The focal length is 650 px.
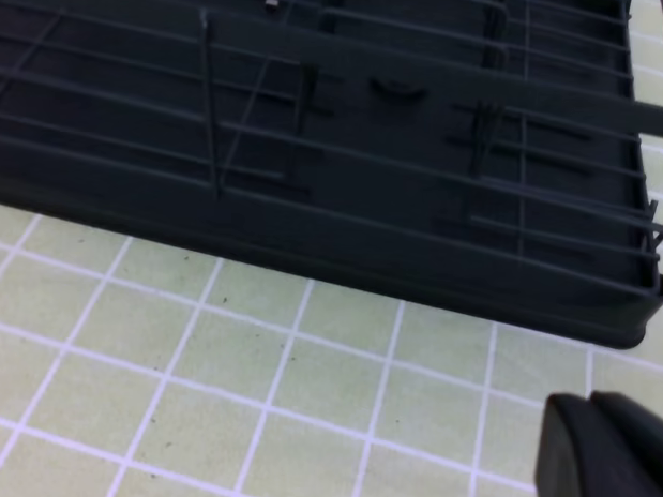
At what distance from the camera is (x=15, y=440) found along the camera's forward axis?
0.279 m

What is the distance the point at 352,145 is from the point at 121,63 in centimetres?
15.1

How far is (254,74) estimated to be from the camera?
412 millimetres

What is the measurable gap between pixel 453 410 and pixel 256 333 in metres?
0.102

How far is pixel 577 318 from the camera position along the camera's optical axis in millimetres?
328

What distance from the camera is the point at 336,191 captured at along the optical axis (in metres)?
0.359

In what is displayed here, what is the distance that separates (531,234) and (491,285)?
3.5 centimetres

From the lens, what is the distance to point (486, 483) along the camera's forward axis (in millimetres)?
293

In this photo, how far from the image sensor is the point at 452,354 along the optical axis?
0.327 metres

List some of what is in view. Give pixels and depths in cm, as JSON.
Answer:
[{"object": "shelf", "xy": [345, 135], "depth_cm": 39.0}]

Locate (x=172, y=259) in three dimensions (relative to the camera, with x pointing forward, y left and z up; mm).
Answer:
(341, 83, -6)

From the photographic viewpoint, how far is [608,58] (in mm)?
451

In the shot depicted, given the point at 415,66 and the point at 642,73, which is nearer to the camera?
the point at 415,66

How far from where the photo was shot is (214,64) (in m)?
0.415

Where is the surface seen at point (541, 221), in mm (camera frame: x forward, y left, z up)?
(348, -111, 14)

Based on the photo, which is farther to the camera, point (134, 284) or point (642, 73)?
point (642, 73)

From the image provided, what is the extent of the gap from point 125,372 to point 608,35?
0.390 m
